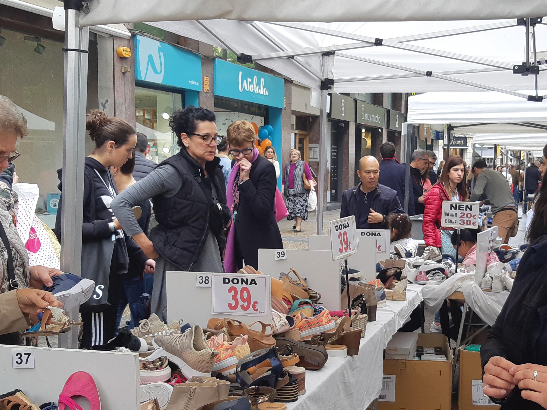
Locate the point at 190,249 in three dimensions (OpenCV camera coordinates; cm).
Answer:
(-51, 28, 445)

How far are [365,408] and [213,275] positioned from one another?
3.99ft

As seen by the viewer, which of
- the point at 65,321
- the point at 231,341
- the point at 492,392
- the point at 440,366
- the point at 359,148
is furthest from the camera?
the point at 359,148

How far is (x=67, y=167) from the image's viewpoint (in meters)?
3.39

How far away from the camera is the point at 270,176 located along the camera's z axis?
17.1 ft

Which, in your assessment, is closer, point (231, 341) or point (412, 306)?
point (231, 341)

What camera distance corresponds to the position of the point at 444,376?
4507 mm

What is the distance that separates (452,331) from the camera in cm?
609

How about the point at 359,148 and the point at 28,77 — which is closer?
the point at 28,77

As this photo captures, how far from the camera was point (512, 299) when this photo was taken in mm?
1711

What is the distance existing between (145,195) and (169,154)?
7.84 metres

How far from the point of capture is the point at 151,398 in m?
2.25

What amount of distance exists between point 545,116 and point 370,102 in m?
17.7

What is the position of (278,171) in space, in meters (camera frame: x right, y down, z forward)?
(0.13, -0.68, 14.42)

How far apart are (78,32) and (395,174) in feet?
19.4

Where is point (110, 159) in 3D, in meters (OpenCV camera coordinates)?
(-1.07, -0.29, 4.78)

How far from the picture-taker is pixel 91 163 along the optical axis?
4.68 metres

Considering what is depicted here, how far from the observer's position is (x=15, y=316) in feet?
7.60

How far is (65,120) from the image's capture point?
11.3 ft

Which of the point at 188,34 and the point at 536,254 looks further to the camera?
the point at 188,34

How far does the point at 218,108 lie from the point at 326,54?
7790 millimetres

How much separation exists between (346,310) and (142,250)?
5.32 ft

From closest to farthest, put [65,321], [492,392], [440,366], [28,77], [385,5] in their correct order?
[492,392] < [65,321] < [385,5] < [440,366] < [28,77]
